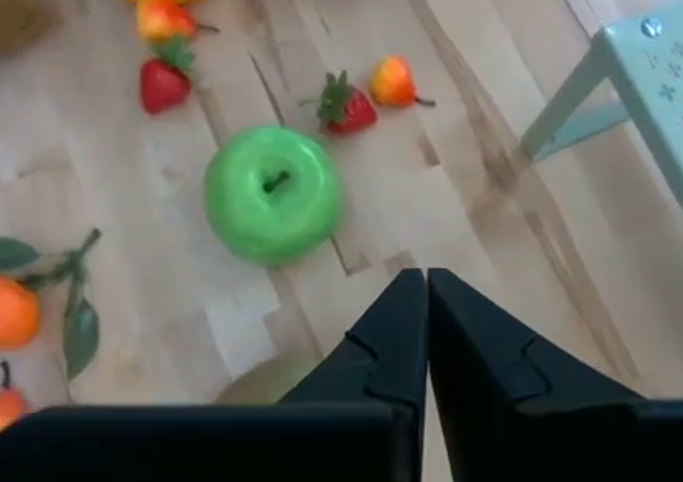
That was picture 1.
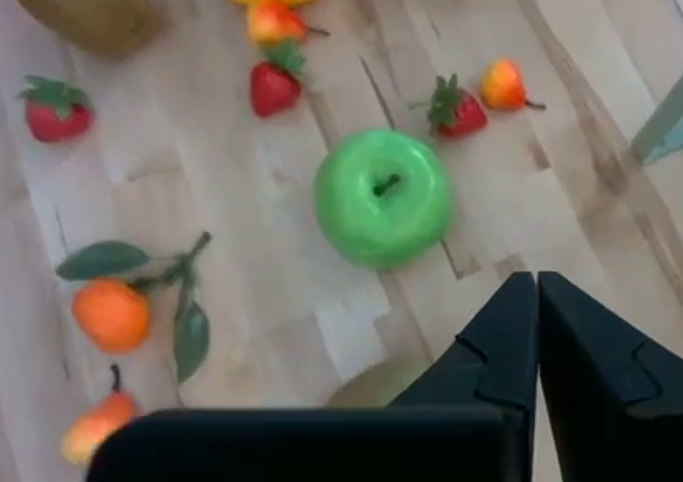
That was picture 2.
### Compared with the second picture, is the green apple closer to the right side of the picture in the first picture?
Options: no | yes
no

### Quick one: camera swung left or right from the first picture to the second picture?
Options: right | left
left

